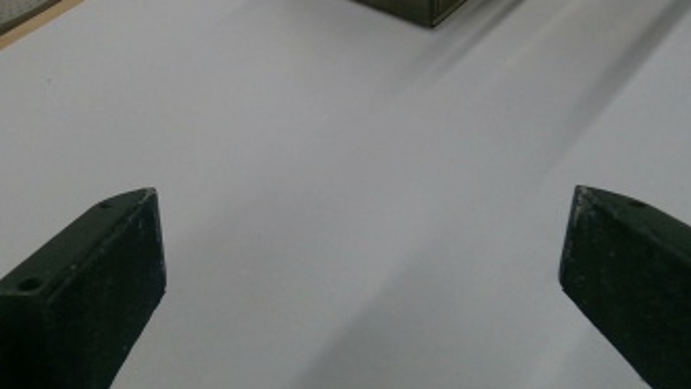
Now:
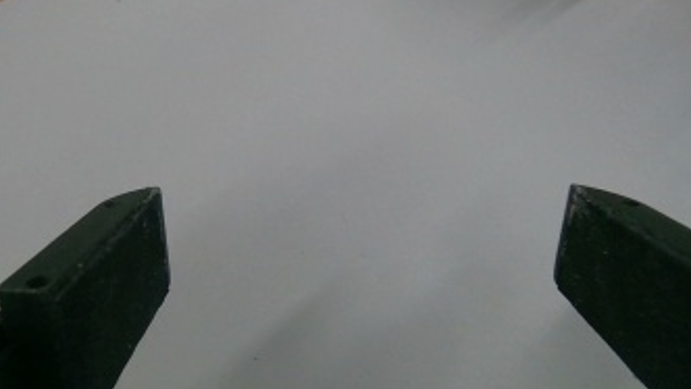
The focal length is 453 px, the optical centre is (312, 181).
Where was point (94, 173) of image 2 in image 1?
hidden
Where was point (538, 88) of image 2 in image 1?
[423, 150]
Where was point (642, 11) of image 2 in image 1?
[514, 64]
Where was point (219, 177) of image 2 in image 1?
hidden
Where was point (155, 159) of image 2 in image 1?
hidden
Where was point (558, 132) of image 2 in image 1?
[439, 193]
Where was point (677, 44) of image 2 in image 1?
[541, 97]
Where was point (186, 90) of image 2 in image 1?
[116, 174]
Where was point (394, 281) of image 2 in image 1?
[297, 353]
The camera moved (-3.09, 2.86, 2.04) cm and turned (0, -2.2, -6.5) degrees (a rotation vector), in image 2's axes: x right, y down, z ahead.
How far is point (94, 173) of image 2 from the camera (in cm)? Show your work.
Match in image 1: hidden, so can't triangulate
Depth by eye ~ 19.0 cm
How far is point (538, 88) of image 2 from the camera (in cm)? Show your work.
Match in image 1: (423, 150)
Lens distortion: small
Corrected for the turn = (423, 150) rotated by (0, 2.2, 6.5) degrees = (444, 164)
Disparity in x = 444 - 538 = -94 px
Pixels from centre = 444 - 312 = 132 px
Depth = (focal length * move right - pixels from centre * move ahead) / disparity = (453 * (-3.09) - 132 * 2.04) / (-94) = (-1399.77 - 269.28) / (-94) = -1669.05 / (-94) = 17.8 cm
